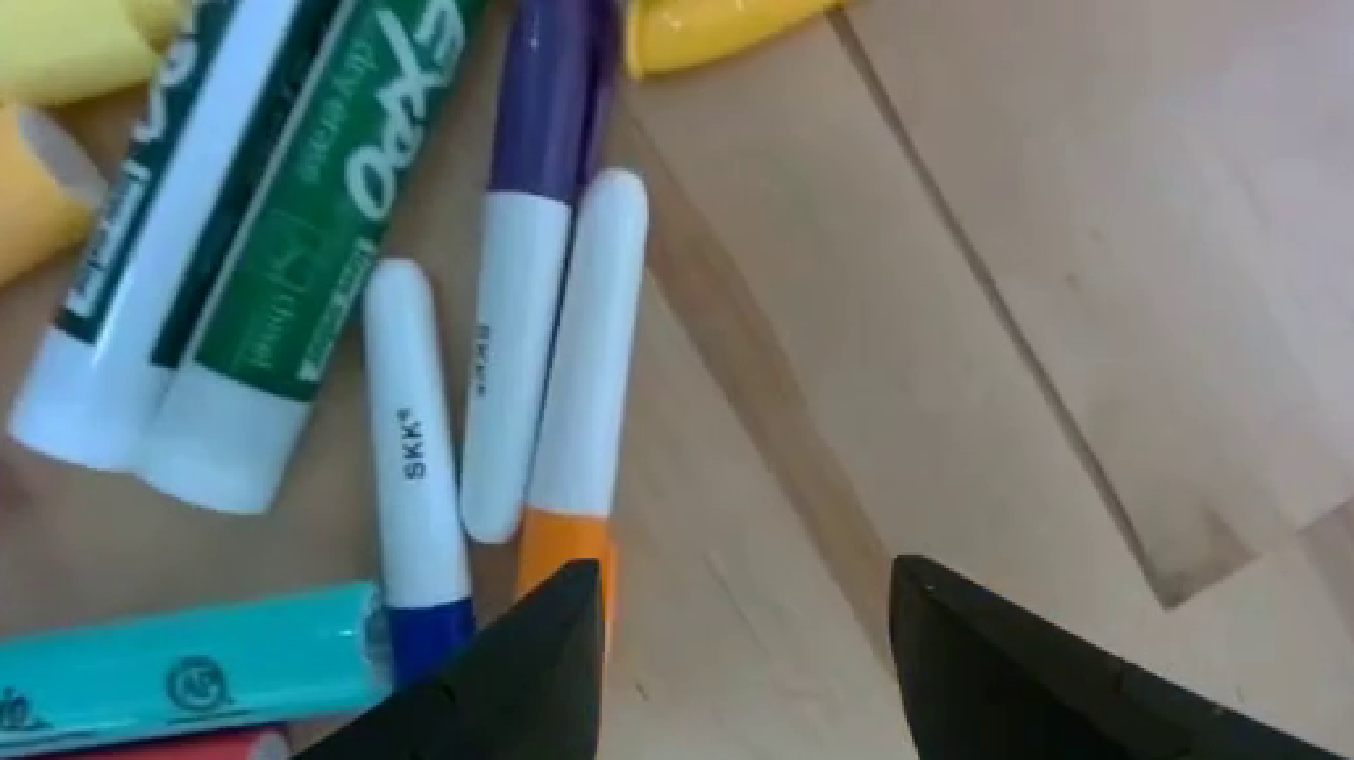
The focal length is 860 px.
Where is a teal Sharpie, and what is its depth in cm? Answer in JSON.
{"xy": [109, 687], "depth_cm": 11.7}
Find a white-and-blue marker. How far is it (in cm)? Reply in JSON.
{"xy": [408, 458], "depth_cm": 12.4}
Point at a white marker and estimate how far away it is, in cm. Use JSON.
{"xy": [584, 358], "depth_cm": 12.6}
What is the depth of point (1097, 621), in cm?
13.9
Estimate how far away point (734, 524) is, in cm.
13.6
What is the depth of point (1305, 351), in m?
0.137
